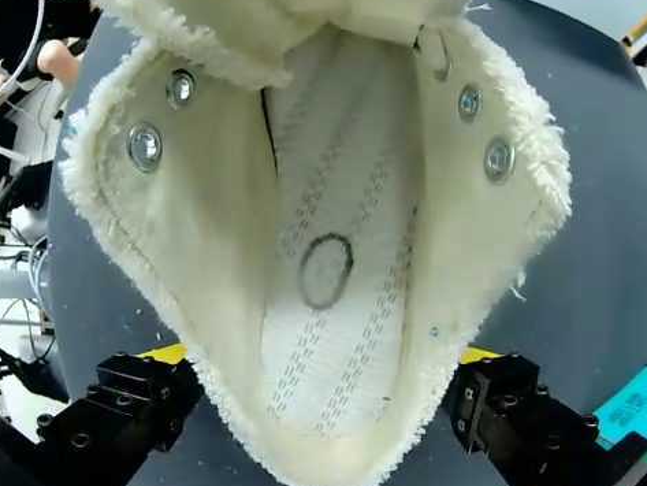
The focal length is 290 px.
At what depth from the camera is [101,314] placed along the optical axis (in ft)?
0.437

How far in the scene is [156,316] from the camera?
132 millimetres

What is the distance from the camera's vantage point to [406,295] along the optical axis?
12.2 centimetres

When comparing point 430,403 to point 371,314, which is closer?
point 430,403

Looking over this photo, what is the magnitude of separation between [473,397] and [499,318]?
7.7 cm

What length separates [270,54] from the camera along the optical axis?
0.232ft

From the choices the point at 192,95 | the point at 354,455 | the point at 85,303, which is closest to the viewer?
the point at 192,95

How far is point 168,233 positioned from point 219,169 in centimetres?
3.0

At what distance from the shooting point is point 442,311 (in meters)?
0.068

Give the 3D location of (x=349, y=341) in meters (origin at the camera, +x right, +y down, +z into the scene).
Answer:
(0.011, 0.043, 0.122)

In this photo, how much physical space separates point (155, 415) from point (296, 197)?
104 millimetres

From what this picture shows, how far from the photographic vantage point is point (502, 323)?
0.129 metres

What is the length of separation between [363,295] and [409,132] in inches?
3.23

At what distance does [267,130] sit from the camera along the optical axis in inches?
5.04

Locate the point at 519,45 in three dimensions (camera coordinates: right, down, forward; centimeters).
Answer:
(15.4, -15.4, 14.8)

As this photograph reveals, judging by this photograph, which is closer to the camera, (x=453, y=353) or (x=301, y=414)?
(x=453, y=353)

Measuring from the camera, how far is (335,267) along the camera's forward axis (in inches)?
4.95
